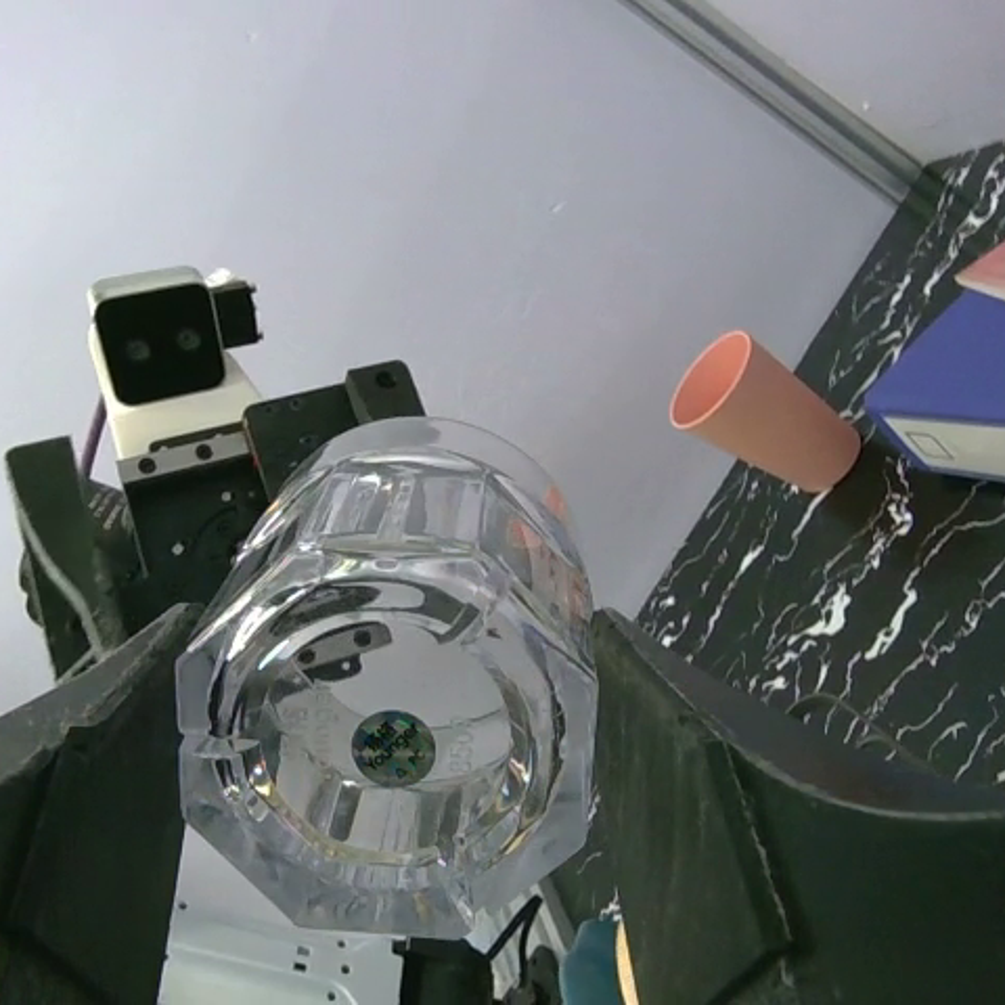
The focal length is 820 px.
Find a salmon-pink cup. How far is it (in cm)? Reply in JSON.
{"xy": [738, 398], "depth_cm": 59.7}
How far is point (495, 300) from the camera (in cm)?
75.8
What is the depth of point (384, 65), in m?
0.710
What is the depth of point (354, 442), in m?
0.166
